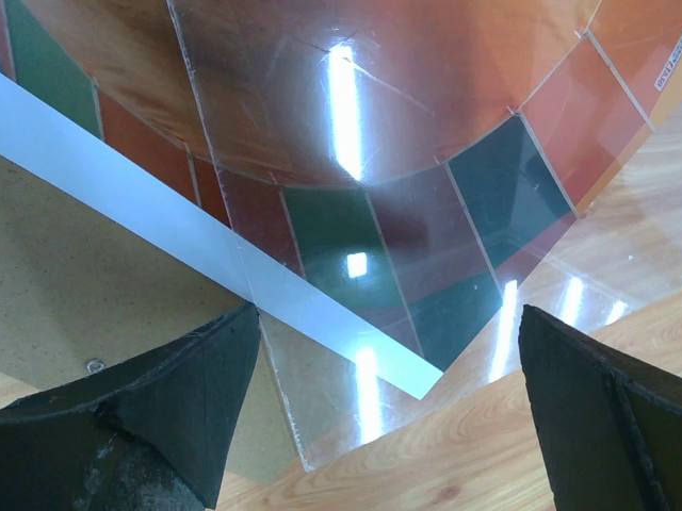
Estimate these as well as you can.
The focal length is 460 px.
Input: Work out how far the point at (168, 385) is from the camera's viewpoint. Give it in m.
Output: I'd estimate 0.093 m.
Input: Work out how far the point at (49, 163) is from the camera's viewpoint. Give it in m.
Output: I'd estimate 0.120 m.
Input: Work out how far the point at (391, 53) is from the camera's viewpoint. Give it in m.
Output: I'd estimate 0.136 m.
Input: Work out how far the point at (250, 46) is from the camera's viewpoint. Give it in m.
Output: I'd estimate 0.123 m.
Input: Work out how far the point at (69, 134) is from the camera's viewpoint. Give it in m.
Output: I'd estimate 0.119 m.
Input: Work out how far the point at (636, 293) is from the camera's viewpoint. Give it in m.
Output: I'd estimate 0.239 m.
